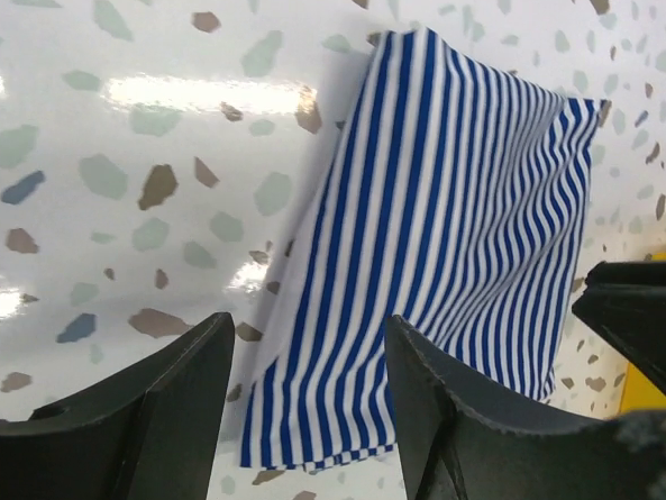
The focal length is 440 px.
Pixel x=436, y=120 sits 19.6 centimetres from the camera.
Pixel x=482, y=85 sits 20.9 centimetres from the camera.
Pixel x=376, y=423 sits 22.3 centimetres from the camera.
